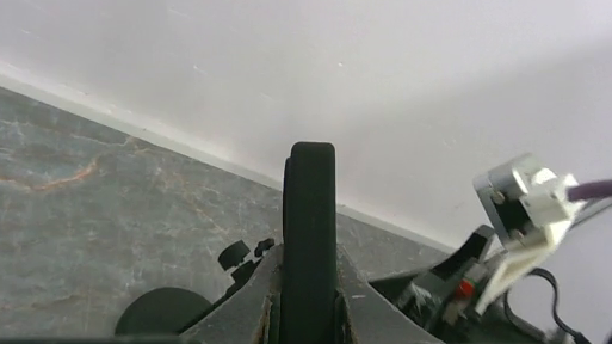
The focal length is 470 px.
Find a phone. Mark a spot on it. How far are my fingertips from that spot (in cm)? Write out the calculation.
Where the fingertips would meet: pixel (309, 257), depth ≈ 14.9 cm
Phone: pixel (310, 257), depth ≈ 10.7 cm
Forward = object depth − fingertip depth = 10.7 − 14.9 = -4.2 cm
Right of the fingertips ≈ 0.1 cm
Down from the fingertips ≈ -0.5 cm
Total distance = √(forward² + right² + down²) = √((-4.2)² + 0.1² + (-0.5)²) = 4.2 cm
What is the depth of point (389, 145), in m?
0.681
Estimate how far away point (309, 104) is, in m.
0.603
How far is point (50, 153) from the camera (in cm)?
47.5
